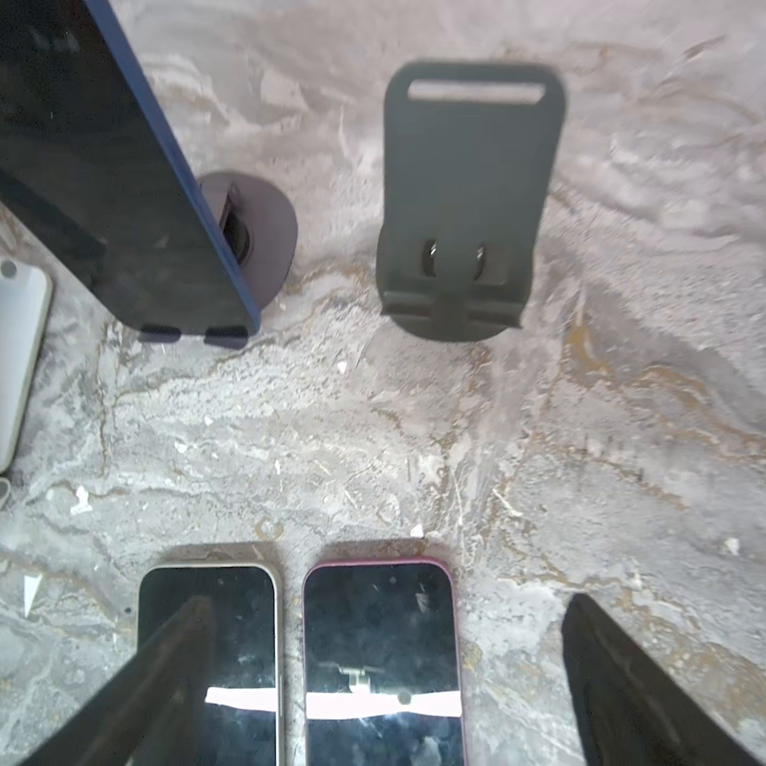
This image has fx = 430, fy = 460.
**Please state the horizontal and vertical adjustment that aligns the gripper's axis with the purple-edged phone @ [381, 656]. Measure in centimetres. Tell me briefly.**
You'd move 0.1 cm left and 10.6 cm down.

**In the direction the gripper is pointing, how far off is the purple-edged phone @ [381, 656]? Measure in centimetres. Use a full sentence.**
Depth-wise, along the approach, the purple-edged phone @ [381, 656] lies in front of the fingers by 5.8 cm.

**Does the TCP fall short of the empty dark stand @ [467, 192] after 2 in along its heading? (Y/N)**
Y

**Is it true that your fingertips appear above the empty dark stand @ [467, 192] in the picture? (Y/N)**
N.

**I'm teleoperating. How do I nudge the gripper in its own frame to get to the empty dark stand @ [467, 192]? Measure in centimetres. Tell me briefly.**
Shift 3.1 cm right, 7.4 cm up and 10.1 cm forward.

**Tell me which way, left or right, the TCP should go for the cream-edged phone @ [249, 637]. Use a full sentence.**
The side of the gripper that the cream-edged phone @ [249, 637] is on is the left.

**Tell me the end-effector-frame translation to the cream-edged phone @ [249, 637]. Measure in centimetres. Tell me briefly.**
Go 6.3 cm left, 10.5 cm down and 6.6 cm forward.

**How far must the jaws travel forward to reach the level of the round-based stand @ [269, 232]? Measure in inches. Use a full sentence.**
Measured along the approach axis, the fingertips are short of the round-based stand @ [269, 232] by 7.4 in.

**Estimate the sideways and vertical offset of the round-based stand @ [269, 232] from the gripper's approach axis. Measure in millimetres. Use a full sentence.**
It's 63 mm left and 47 mm up in the gripper's frame.

